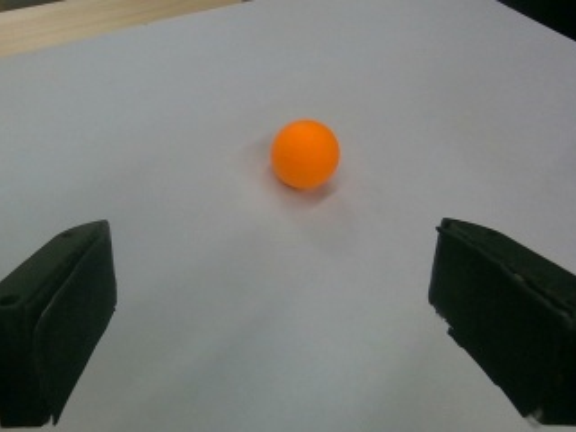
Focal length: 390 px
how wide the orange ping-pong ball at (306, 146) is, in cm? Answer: 3.8
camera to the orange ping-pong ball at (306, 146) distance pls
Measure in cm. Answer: 21.5
